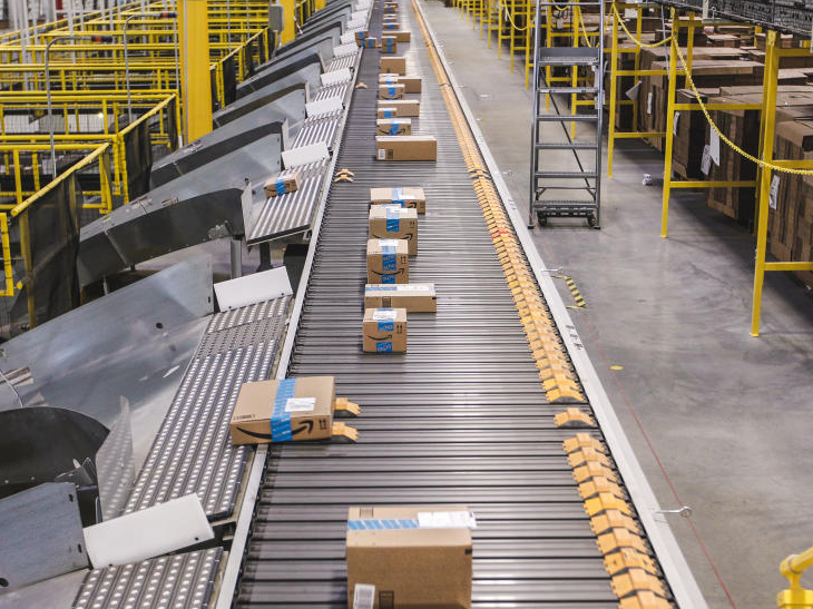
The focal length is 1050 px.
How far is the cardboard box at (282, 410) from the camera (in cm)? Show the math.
Endpoints: (231, 413), (334, 407)
True size ≈ 38.2 cm
Size in pixels = √((334 - 231)² + (413 - 407)²) = 103 px
Distance = focal length × true size / size in pixels = 1050 × 38.2 / 103 = 389.4 cm
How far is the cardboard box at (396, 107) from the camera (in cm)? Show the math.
Endpoints: (377, 108), (419, 108)
True size ≈ 40.2 cm
Size in pixels = 419 - 377 = 42 px
Distance = focal length × true size / size in pixels = 1050 × 40.2 / 42 = 1005.0 cm
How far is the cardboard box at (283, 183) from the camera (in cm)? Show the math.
Endpoints: (263, 189), (299, 180)
True size ≈ 28.0 cm
Size in pixels = √((299 - 263)² + (189 - 180)²) = 37 px
Distance = focal length × true size / size in pixels = 1050 × 28.0 / 37 = 794.6 cm
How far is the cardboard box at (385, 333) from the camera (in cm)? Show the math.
Endpoints: (384, 308), (384, 353)
True size ≈ 20.7 cm
Size in pixels = 353 - 308 = 45 px
Distance = focal length × true size / size in pixels = 1050 × 20.7 / 45 = 483.0 cm
